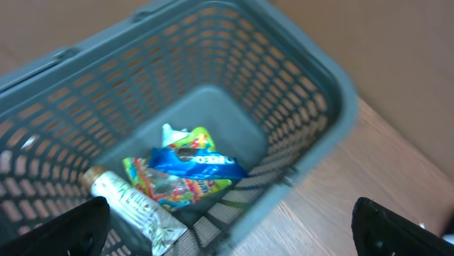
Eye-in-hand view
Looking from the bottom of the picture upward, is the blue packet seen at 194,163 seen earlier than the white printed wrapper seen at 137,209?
No.
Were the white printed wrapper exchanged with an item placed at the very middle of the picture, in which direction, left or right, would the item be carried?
Left.
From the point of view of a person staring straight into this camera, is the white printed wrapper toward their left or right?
Right.
